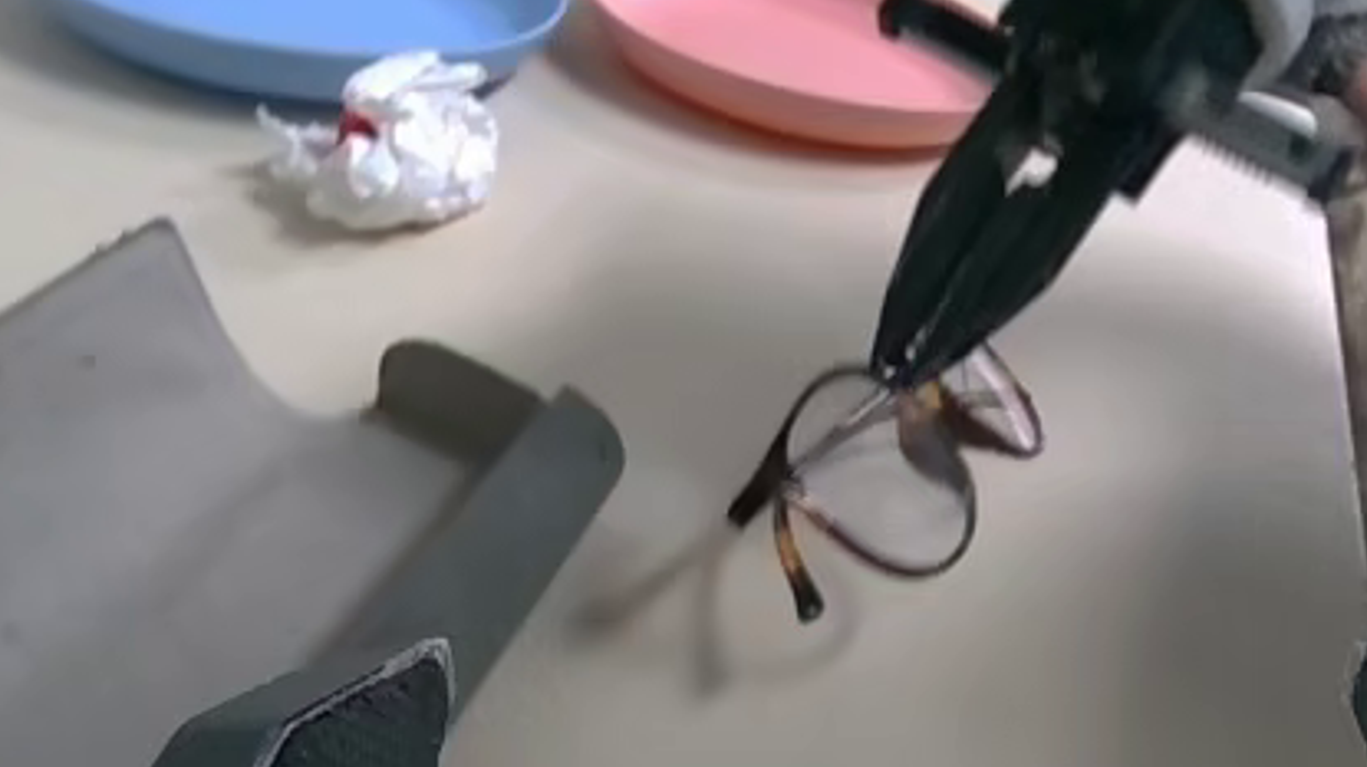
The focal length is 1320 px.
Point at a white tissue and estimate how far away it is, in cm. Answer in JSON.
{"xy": [403, 156], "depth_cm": 36.4}
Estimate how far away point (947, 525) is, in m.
0.324
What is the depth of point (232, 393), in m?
0.301
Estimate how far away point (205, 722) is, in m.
0.077
